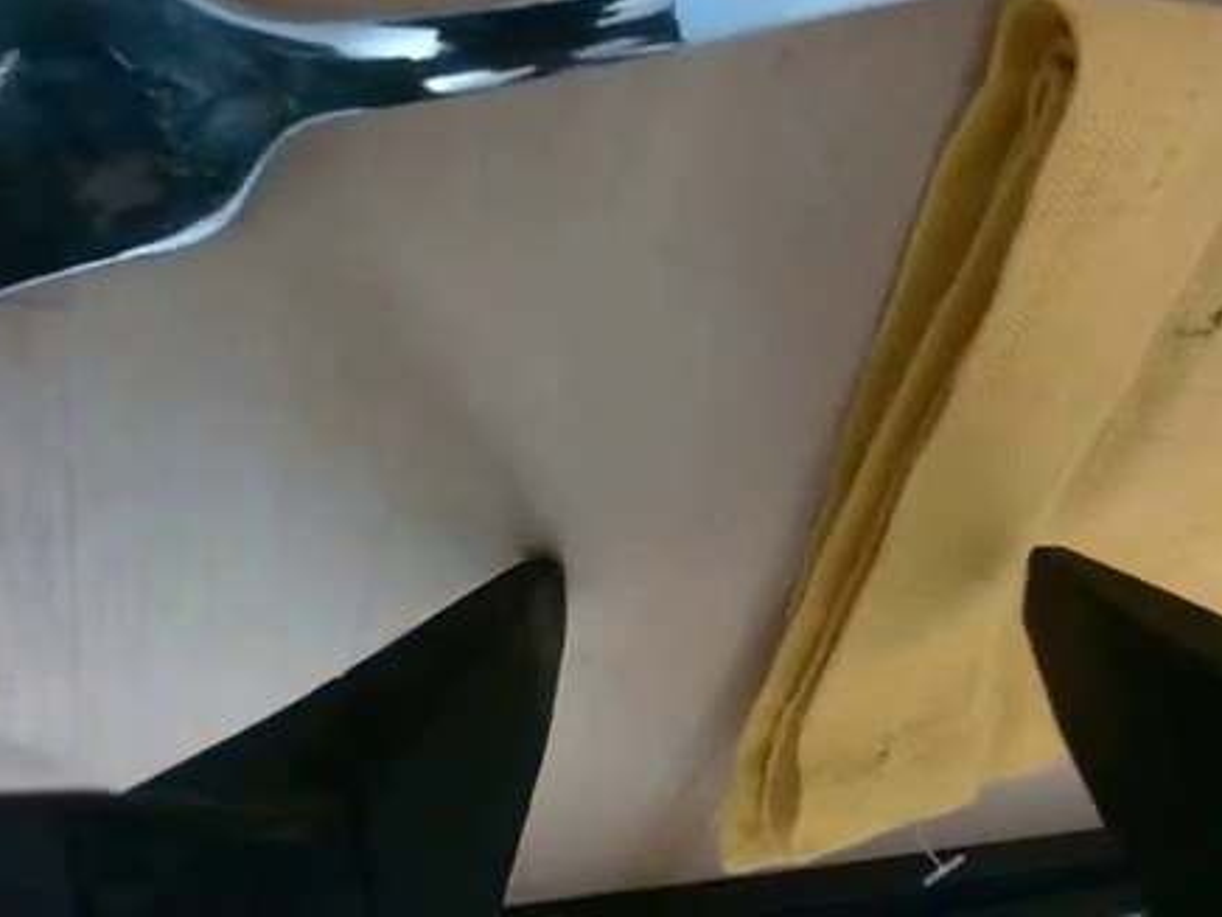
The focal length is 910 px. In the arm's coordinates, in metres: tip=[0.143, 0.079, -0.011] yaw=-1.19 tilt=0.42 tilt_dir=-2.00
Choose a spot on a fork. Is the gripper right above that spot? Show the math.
Fork: pixel (79, 99)
Going straight down, the gripper lands at: (784, 580)
Error right in the picture ≈ -0.054 m
Error up in the picture ≈ 0.062 m
Picture right, in the arm's axes = (cos(yaw), sin(yaw)) = (cos(-1.19), sin(-1.19)) = (0.372, -0.928)
Picture up, in the arm's axes = (-sin(yaw), cos(yaw)) = (0.928, 0.372)
Move = error right × picture right + error up × picture up = -0.054 × (0.372, -0.928) + 0.062 × (0.928, 0.372) = (0.037, 0.073) m
Target = tip + move = (0.143, 0.079) + (0.037, 0.073) = (0.180, 0.152) m
Distance to move = √(0.037² + 0.073²) = 0.082 m
Lined up (within 0.02 m)? 0.082 ≥ 0.02, so no
